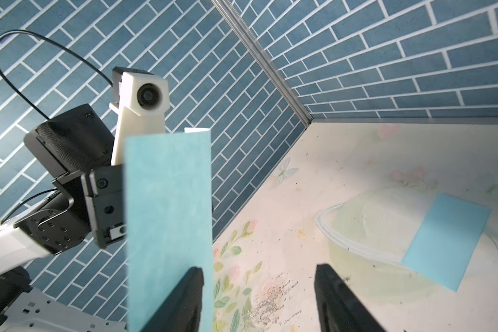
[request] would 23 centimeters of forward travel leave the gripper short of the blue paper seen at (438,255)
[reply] No
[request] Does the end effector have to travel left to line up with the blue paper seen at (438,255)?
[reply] No
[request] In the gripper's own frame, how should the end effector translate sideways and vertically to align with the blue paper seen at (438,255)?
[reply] Right by 25.6 centimeters and down by 15.5 centimeters
